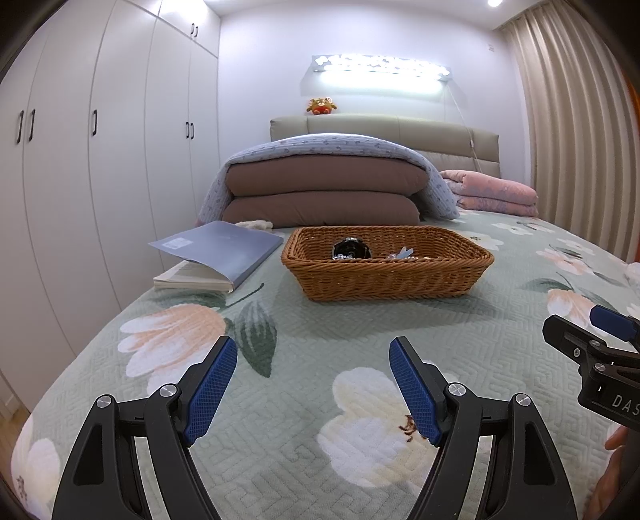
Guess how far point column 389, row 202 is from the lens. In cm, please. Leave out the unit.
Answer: 69.8
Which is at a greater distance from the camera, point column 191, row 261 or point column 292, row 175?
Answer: point column 292, row 175
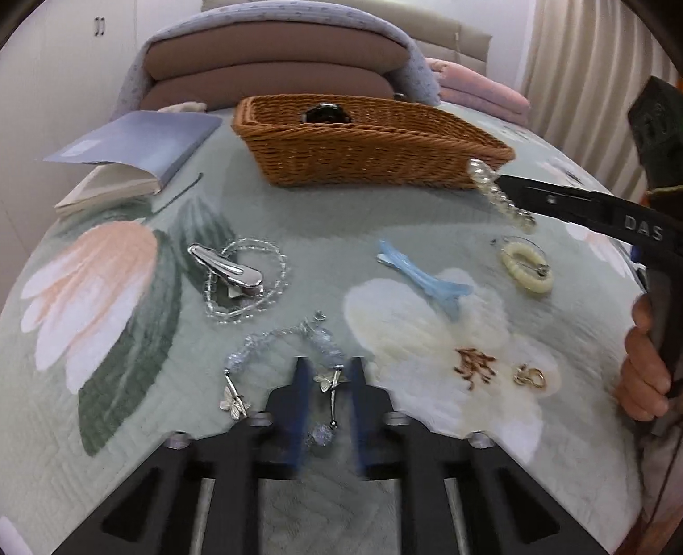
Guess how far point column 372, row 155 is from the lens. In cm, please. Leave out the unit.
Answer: 21.7
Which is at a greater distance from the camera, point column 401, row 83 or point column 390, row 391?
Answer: point column 401, row 83
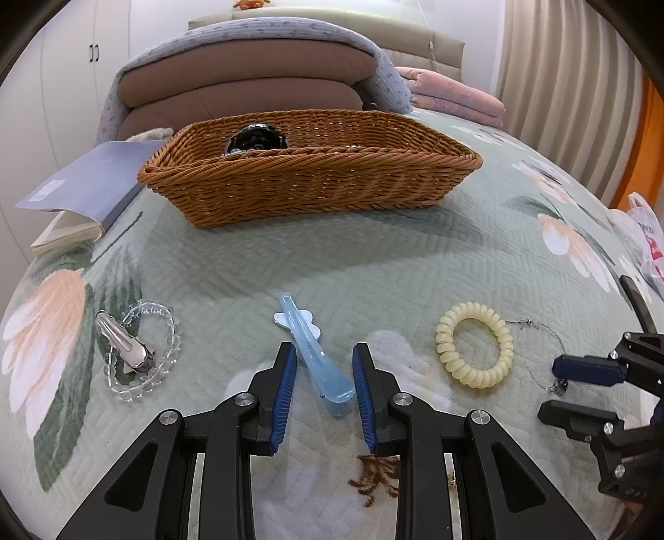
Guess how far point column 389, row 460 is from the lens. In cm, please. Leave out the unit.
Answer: 8.9
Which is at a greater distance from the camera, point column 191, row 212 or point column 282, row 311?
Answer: point column 191, row 212
